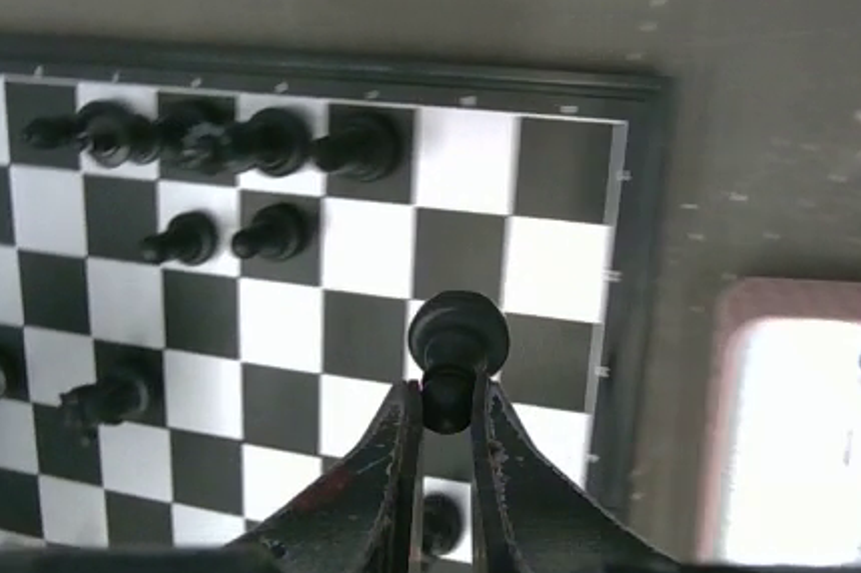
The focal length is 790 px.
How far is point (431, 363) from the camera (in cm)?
15.8
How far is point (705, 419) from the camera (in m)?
0.30
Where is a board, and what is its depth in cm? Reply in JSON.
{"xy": [519, 201], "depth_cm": 27.8}
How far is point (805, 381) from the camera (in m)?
0.29
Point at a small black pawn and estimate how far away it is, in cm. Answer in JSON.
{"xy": [189, 241], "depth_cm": 29.8}
